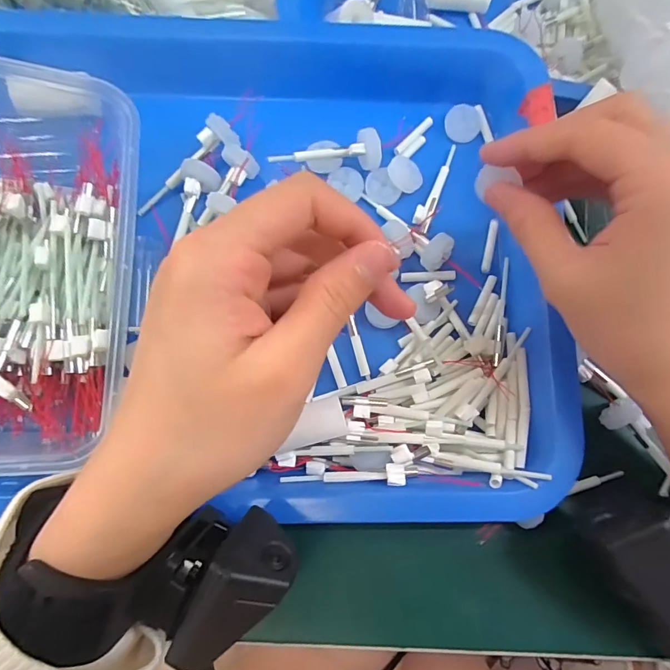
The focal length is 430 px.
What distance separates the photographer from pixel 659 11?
0.239 m

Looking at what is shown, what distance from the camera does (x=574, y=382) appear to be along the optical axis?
0.637ft

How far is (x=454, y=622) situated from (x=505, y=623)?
0.024 m

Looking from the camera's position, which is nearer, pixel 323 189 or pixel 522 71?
pixel 323 189

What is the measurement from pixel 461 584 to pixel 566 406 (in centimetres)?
10.1

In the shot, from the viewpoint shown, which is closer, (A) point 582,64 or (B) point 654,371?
(B) point 654,371

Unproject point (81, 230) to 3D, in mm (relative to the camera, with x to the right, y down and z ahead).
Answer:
(-112, -45, 208)

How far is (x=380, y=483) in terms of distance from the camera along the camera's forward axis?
19.8 centimetres

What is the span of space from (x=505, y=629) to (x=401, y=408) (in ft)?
0.379

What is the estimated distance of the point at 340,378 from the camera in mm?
230

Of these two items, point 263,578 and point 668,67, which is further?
point 668,67

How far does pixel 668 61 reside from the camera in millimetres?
226

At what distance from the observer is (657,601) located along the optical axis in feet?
0.483

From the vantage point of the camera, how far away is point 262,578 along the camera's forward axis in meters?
0.147

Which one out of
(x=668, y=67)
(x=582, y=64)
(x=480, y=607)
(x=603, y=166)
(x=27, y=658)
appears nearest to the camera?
(x=27, y=658)

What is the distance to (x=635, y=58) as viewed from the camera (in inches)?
9.58

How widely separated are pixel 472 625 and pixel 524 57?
0.977 ft

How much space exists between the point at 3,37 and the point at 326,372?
245 millimetres

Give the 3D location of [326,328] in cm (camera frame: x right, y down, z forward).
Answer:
(-0.2, -0.1, 14.0)

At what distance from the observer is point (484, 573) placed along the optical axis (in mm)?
196

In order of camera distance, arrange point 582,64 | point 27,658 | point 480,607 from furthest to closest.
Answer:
point 582,64 > point 480,607 > point 27,658

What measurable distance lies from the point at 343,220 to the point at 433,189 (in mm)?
132

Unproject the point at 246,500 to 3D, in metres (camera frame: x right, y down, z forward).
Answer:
(-0.039, 0.076, 0.193)
